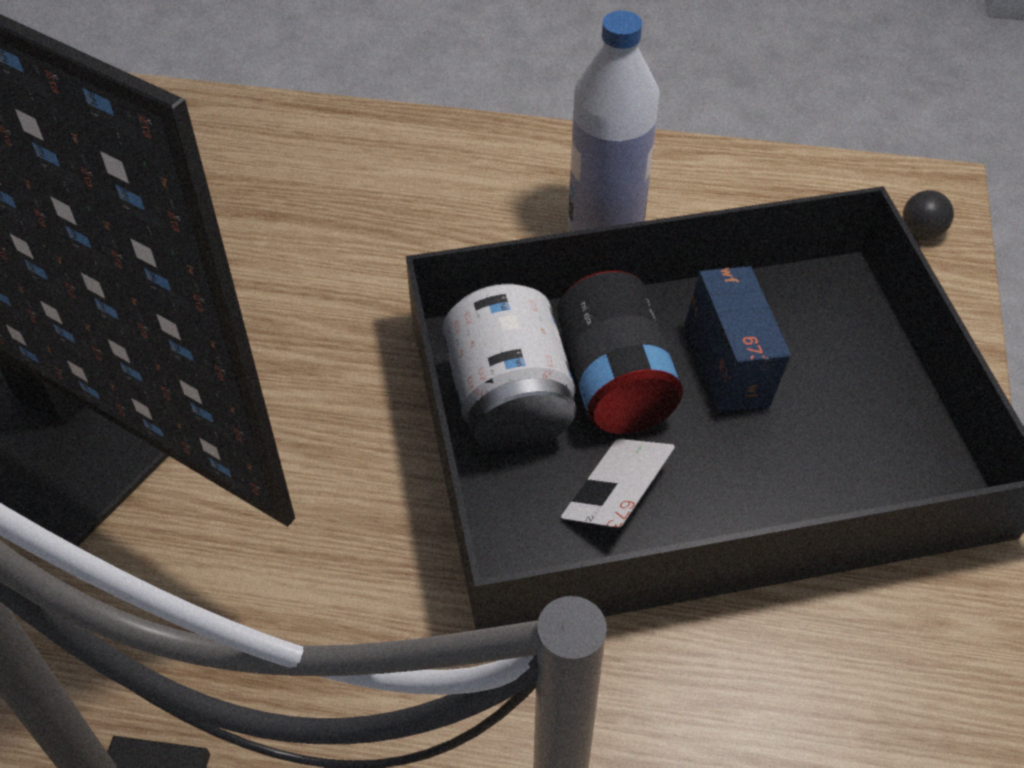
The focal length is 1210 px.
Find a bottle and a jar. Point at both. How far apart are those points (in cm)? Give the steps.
Bottle: pixel (613, 130), depth ≈ 95.2 cm
Jar: pixel (509, 368), depth ≈ 86.5 cm
Offset across the image ≈ 20.5 cm
Depth offset = 95.2 - 86.5 = 8.7 cm
Straight-line distance = sqrt(offset across the image^2 + depth offset^2) = sqrt(20.5^2 + 8.7^2) = 22.3 cm
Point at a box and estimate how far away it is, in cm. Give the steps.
Location: (736, 339)
Opposite edges: (710, 270), (763, 406)
Size in the image = sqrt((763 - 710)^2 + (406 - 270)^2) = 146 px
True size ≈ 11.4 cm
Distance = focal length * true size / size in the image = 1210 * 11.4 / 146 = 94.5 cm
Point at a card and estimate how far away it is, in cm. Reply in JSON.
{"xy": [618, 482], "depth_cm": 88.8}
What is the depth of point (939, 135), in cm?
223.4
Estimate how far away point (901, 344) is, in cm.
99.1
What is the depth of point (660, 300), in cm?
102.2
